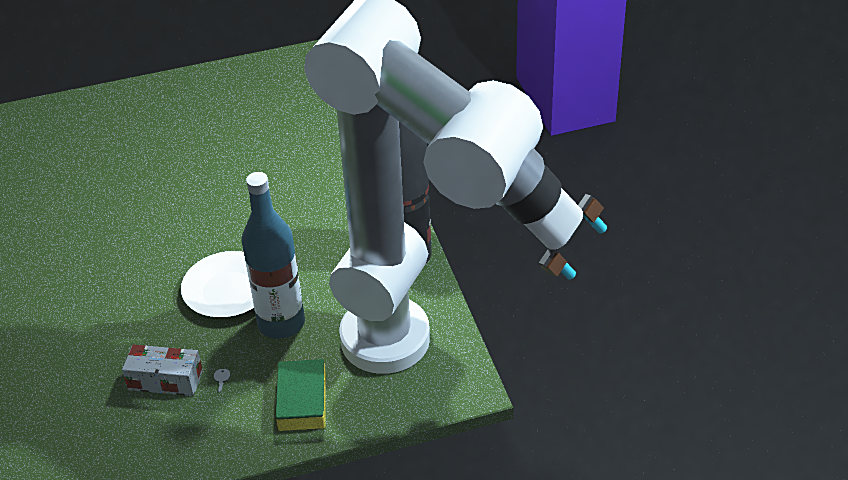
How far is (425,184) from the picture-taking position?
197.5 cm

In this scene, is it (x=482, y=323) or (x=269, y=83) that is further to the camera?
(x=482, y=323)

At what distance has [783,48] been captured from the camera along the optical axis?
11.814ft

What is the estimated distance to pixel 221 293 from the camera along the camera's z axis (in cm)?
205.0

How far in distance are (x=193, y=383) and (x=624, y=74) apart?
1998 mm

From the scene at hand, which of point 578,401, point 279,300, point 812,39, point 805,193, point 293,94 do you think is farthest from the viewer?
point 812,39

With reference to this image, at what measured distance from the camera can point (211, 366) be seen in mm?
1944

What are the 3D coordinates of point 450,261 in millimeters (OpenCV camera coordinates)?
(64, 52, 3036)

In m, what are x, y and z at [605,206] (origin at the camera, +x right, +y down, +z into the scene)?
(0.454, -0.084, 3.155)

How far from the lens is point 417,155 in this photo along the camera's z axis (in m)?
1.921

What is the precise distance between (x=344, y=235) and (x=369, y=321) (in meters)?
0.293

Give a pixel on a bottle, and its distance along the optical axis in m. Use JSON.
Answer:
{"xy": [271, 265], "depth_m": 1.867}

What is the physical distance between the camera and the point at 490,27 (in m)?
3.727

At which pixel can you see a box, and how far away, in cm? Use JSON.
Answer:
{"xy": [162, 370], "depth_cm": 187.8}

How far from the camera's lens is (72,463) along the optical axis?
182.2cm

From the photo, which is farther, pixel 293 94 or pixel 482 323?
pixel 482 323

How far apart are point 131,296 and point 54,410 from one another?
0.244 meters

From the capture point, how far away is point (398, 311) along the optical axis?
1.875 metres

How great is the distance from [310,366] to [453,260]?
46.39 inches
